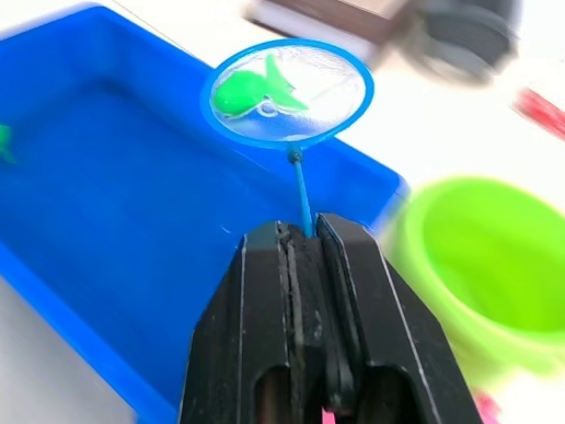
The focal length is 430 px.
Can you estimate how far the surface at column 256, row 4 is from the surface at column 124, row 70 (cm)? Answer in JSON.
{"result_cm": 20.9}
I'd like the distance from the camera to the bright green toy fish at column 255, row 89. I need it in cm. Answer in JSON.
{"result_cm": 20.2}
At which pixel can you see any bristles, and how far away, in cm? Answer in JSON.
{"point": null, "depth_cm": null}
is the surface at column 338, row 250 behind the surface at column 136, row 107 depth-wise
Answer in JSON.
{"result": false}
